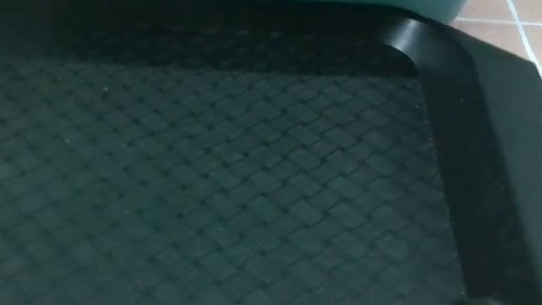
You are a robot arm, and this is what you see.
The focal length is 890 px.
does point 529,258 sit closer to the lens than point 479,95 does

Yep.

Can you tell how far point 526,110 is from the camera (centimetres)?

33.3

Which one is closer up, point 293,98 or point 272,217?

point 272,217

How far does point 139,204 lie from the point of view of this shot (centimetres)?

32.4

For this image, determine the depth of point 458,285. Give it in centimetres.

30.2

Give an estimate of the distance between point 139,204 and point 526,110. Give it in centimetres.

14.7

